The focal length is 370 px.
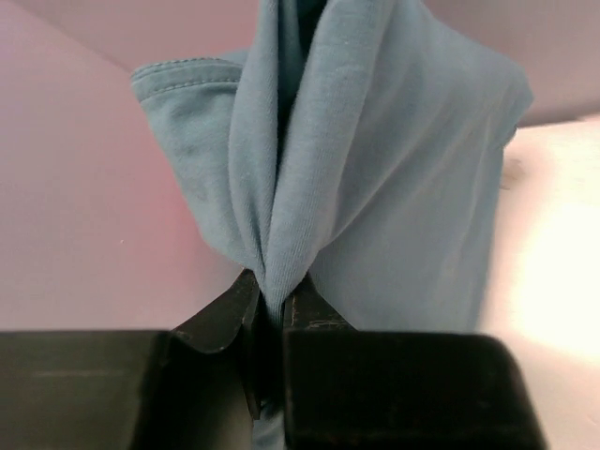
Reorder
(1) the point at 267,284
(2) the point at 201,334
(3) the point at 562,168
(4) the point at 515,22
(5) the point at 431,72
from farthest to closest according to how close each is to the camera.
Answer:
(3) the point at 562,168 > (4) the point at 515,22 > (5) the point at 431,72 > (1) the point at 267,284 > (2) the point at 201,334

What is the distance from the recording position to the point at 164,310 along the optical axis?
38.8 centimetres

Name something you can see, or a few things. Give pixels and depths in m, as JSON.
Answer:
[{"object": "blue-grey t-shirt", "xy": [375, 169], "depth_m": 0.153}]

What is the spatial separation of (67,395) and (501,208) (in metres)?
0.414

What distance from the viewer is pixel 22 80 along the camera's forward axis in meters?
0.280

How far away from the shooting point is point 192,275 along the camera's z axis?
1.377 ft

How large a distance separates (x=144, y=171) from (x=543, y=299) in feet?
1.316

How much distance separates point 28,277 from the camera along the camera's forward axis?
0.284 meters

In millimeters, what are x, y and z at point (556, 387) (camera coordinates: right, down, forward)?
(230, 139, 318)

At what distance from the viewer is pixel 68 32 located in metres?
0.303

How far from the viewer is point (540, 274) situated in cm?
34.2

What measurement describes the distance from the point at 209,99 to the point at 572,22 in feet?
0.836

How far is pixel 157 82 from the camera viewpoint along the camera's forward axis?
13.3 centimetres

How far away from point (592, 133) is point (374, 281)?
312mm

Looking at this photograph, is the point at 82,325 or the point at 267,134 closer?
the point at 267,134

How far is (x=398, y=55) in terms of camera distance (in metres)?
0.146

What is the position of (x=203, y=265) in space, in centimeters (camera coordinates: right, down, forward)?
(-10.5, 4.4, 43.3)

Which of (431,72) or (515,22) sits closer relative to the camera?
(431,72)
